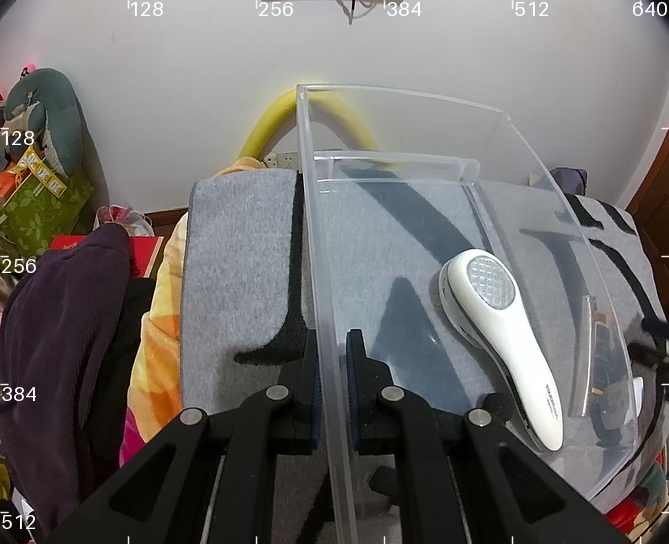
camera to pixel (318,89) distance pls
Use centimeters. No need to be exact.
15
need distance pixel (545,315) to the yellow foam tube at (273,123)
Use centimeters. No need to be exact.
92
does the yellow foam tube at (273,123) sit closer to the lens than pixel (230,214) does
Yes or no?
no
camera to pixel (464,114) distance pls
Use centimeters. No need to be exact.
17
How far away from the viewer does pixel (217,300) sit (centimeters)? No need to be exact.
16
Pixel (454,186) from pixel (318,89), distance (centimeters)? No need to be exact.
14
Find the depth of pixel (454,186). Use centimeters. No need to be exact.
22
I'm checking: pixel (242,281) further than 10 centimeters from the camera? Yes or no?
yes
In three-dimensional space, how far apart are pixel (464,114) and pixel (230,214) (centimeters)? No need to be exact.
19
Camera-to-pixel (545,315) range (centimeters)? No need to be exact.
17
